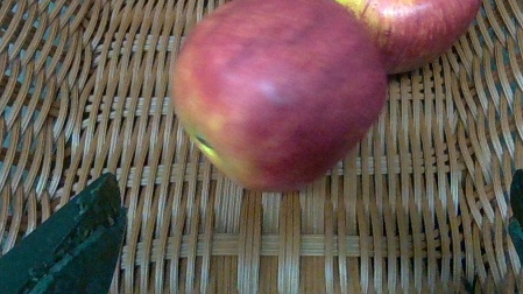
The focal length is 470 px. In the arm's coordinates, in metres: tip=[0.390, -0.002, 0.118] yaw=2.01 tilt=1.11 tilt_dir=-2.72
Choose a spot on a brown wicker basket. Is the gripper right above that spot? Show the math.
Brown wicker basket: pixel (41, 43)
Spot straight below the gripper: (276, 263)
Offset right in the image ≈ -0.099 m
Offset up in the image ≈ 0.079 m
Image right, in the arm's axes = (cos(yaw), sin(yaw)) = (cos(2.01), sin(2.01)) = (-0.425, 0.905)
Image up, in the arm's axes = (-sin(yaw), cos(yaw)) = (-0.905, -0.425)
Move = offset right · image right + offset up · image up = -0.099 · (-0.425, 0.905) + 0.079 · (-0.905, -0.425) = (-0.029, -0.123) m
New position = tip + move = (0.390, -0.002) + (-0.029, -0.123) = (0.361, -0.125) m
Distance to move = √((-0.029)² + (-0.123)²) = 0.126 m
Lined up (within 0.02 m)? 0.126 ≥ 0.02, so no
